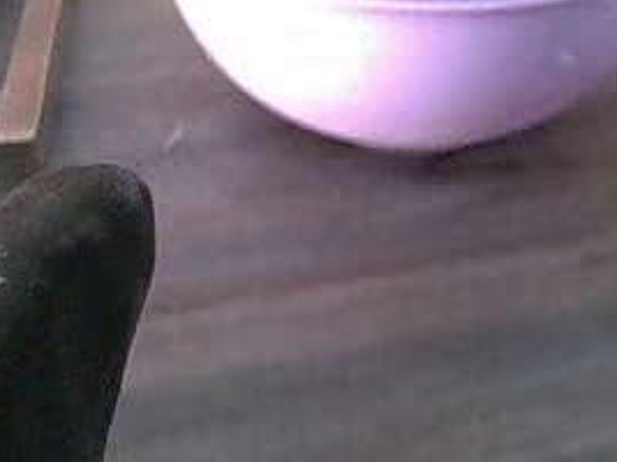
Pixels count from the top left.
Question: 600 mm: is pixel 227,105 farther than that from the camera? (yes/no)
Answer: no

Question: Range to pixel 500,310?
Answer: 206 mm

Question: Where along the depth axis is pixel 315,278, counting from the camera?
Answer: 215 mm

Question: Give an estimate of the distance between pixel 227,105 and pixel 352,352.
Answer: 102 mm

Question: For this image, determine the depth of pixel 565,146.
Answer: 252 mm

